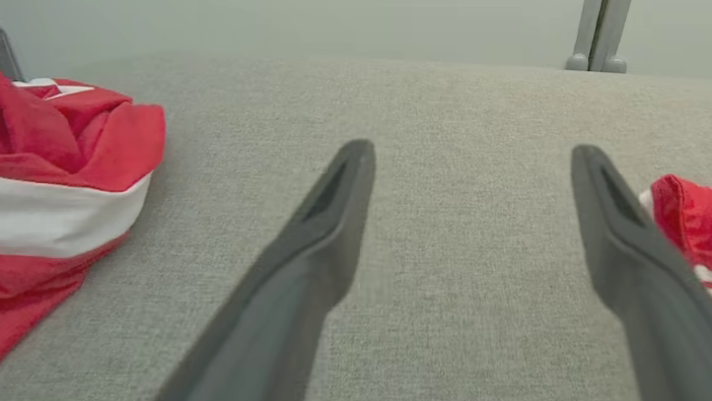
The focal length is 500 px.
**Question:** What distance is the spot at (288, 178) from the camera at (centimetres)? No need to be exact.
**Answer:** 32 centimetres

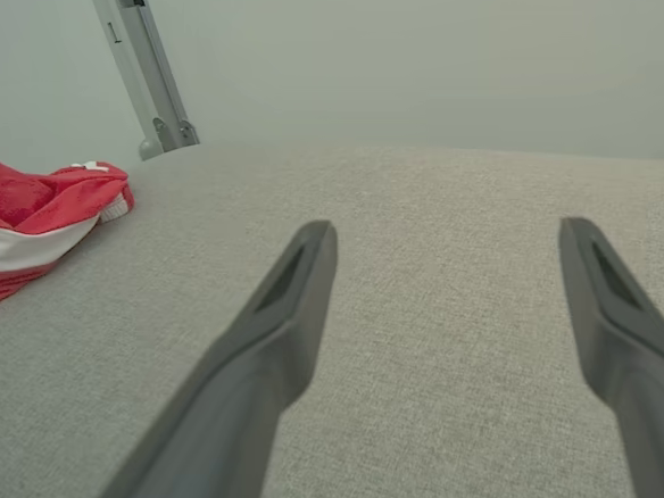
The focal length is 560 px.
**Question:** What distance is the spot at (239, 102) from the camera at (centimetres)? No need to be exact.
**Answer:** 114 centimetres

